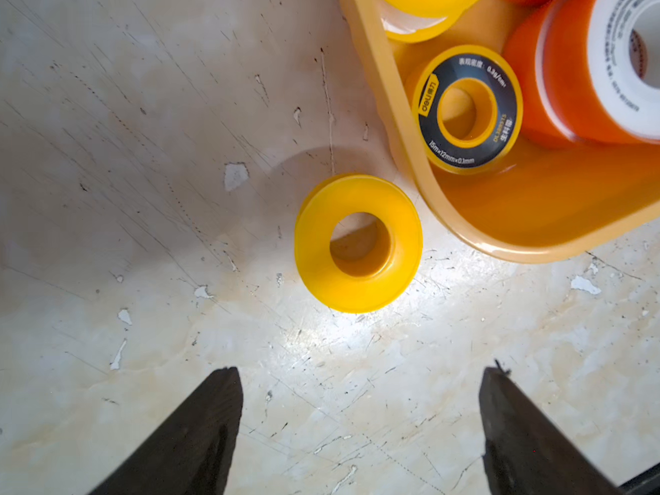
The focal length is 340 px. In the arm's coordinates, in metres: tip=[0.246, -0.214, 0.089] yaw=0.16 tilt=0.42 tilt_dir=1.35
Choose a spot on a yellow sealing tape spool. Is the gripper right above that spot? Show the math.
Yellow sealing tape spool: pixel (356, 285)
Going straight down, the gripper lands at: (331, 316)
Error right in the picture ≈ 0.011 m
Error up in the picture ≈ 0.011 m
Picture right, in the arm's axes = (cos(yaw), sin(yaw)) = (cos(0.16), sin(0.16)) = (0.987, 0.159)
Picture up, in the arm's axes = (-sin(yaw), cos(yaw)) = (-0.159, 0.987)
Move = error right · picture right + error up · picture up = 0.011 · (0.987, 0.159) + 0.011 · (-0.159, 0.987) = (0.009, 0.013) m
New position = tip + move = (0.246, -0.214) + (0.009, 0.013) = (0.255, -0.201) m
Length of the move = √(0.009² + 0.013²) = 0.016 m
Lined up (within 0.02 m)? 0.016 < 0.02, so yes
